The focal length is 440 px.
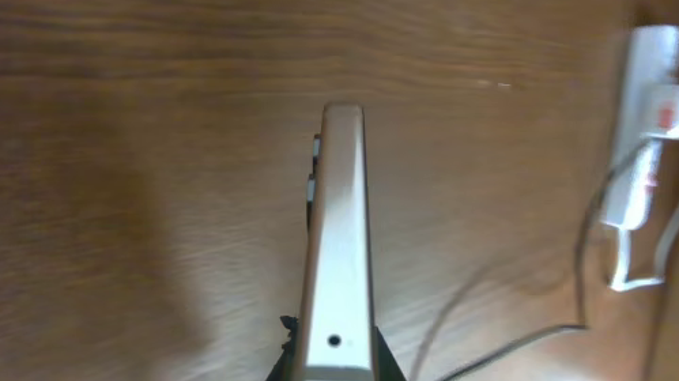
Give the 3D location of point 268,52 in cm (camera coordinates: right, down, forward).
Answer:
(-2.8, -5.6, 17.8)

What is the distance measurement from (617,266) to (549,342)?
0.146 m

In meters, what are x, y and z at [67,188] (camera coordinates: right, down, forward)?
(-0.087, -0.001, 0.142)

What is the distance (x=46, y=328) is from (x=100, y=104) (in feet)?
0.250

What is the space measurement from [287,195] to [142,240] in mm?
63

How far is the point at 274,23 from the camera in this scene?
17.8 centimetres

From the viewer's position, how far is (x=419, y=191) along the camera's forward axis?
0.258m

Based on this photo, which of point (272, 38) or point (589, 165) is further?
point (589, 165)

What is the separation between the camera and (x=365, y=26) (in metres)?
0.208

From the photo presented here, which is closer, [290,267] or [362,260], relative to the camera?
[362,260]

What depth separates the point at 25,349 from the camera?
0.143 metres

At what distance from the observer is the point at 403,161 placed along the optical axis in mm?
244

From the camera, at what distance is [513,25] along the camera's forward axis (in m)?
0.288

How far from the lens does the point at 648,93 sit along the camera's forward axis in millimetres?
425

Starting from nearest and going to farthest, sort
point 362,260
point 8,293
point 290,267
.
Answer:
1. point 362,260
2. point 8,293
3. point 290,267

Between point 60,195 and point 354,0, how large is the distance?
14.3 centimetres

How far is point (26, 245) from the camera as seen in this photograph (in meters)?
0.138

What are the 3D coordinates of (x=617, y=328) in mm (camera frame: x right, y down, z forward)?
(389, 193, 606)

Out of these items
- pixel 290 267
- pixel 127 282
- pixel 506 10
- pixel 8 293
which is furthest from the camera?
pixel 506 10

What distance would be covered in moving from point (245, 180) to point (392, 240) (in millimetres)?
102

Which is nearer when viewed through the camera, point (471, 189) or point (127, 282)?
point (127, 282)

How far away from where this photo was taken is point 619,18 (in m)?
0.399

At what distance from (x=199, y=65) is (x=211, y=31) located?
1.3 centimetres
